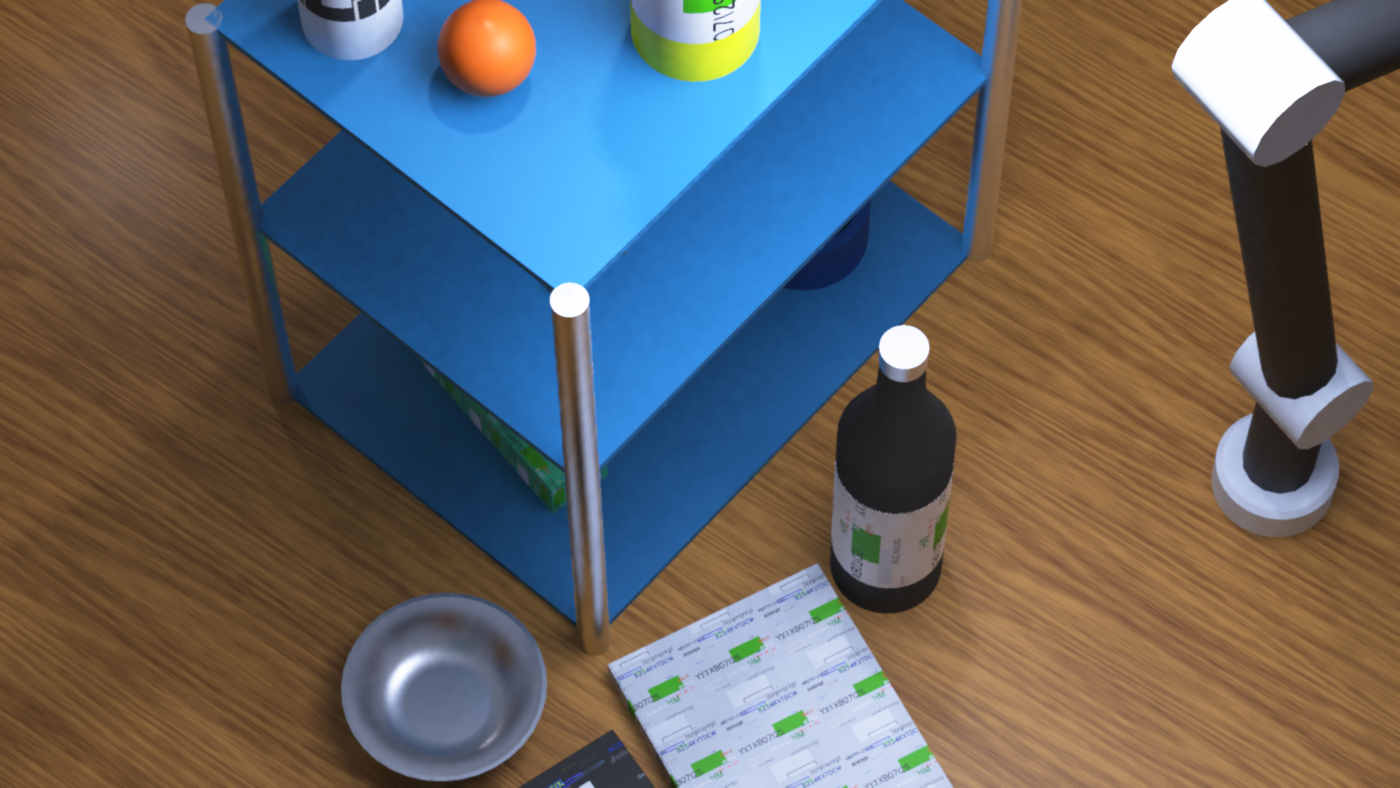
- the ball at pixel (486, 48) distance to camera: 2.18m
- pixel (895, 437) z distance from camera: 2.39m
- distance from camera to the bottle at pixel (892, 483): 2.41m
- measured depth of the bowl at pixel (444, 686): 2.55m
